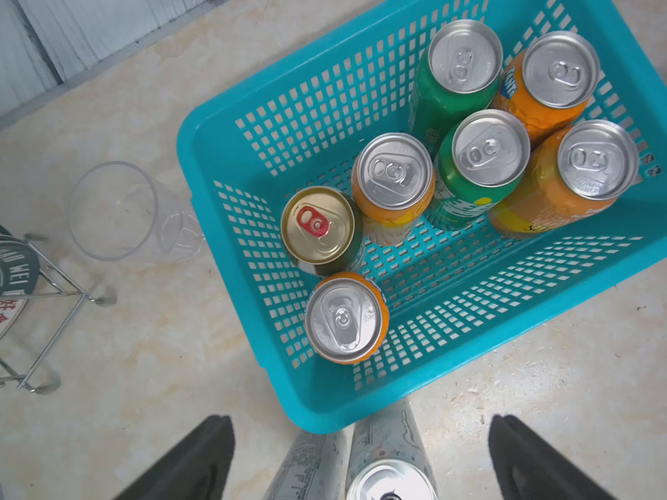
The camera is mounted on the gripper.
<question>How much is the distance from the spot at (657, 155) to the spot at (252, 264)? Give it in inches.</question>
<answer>12.7 inches</answer>
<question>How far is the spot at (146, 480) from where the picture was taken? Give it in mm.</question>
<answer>65 millimeters</answer>
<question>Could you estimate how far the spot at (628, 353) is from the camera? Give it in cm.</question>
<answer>26.4 centimeters</answer>
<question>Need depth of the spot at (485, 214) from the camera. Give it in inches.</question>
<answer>11.6 inches</answer>
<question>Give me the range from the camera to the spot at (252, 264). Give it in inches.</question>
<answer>9.3 inches</answer>
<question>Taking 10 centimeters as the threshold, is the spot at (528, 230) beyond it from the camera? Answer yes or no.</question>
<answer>Yes</answer>
